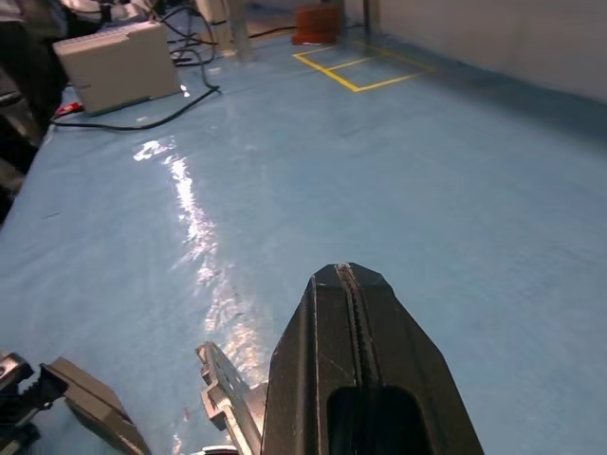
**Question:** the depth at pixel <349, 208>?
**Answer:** Roughly 34.4 cm from the viewpoint.

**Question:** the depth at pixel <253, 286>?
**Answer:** Roughly 28.2 cm from the viewpoint.

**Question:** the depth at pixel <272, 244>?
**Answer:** Roughly 31.7 cm from the viewpoint.

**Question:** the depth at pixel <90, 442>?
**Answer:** Roughly 20.8 cm from the viewpoint.

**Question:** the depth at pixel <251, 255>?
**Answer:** Roughly 31.0 cm from the viewpoint.

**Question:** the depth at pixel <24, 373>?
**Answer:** Roughly 18.2 cm from the viewpoint.

